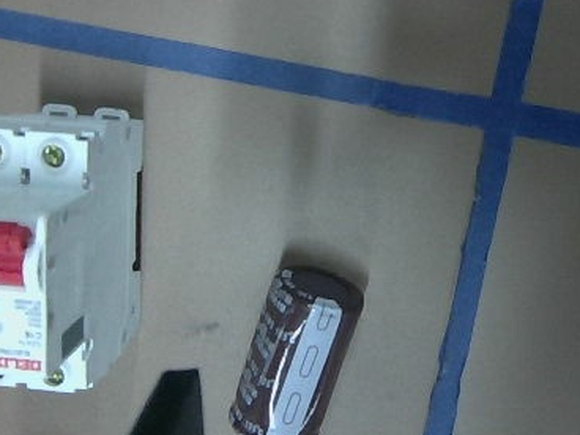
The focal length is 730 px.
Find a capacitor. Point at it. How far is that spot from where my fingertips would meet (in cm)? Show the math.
Where the fingertips would meet: pixel (418, 382), depth ~ 16.0 cm
Capacitor: pixel (311, 314), depth ~ 22.1 cm
Ahead = object depth - fingertip depth = 22.1 - 16.0 = 6.1 cm
Right of the fingertips ~ -2.8 cm
Down from the fingertips ~ 0.1 cm
Total distance = sqrt(ahead**2 + right**2 + down**2) = sqrt(6.1**2 + (-2.8)**2 + 0.1**2) = 6.7 cm
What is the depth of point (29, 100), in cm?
24.5
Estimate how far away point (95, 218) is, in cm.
21.1
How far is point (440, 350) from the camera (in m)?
0.249
